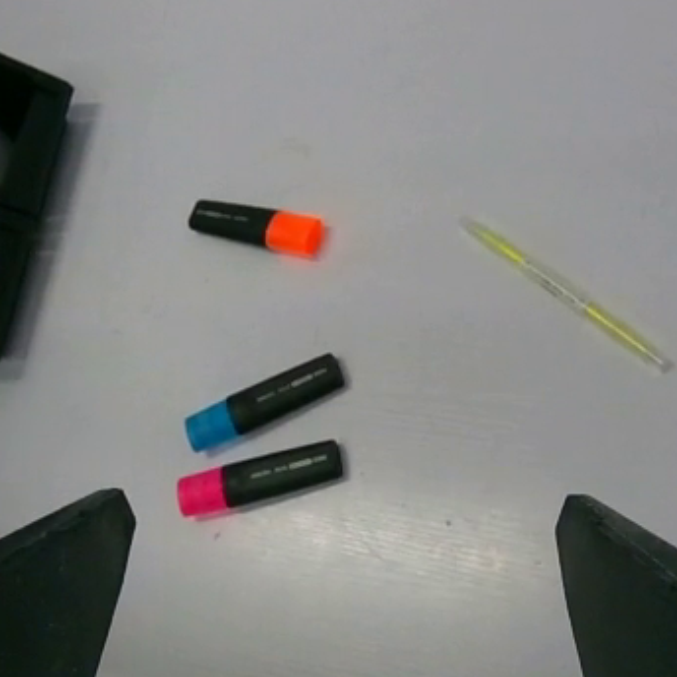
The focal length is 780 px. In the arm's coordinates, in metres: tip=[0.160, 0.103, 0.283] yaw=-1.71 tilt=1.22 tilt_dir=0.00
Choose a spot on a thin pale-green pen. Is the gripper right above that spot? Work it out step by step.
Thin pale-green pen: pixel (538, 272)
Where the gripper would land: (566, 611)
Gap right in the picture: about 0.000 m
Gap up in the picture: about 0.189 m
Picture right, in the arm's axes = (cos(yaw), sin(yaw)) = (cos(-1.71), sin(-1.71)) = (-0.139, -0.990)
Picture up, in the arm's axes = (-sin(yaw), cos(yaw)) = (0.990, -0.139)
Move = gap right * picture right + gap up * picture up = 0.000 * (-0.139, -0.990) + 0.189 * (0.990, -0.139) = (0.187, -0.026) m
Goal = tip + move = (0.160, 0.103) + (0.187, -0.026) = (0.347, 0.077) m
Length of the move = sqrt(0.187^2 + (-0.026)^2) = 0.189 m
Lined up (within 0.02 m)? 0.189 >= 0.02, so no
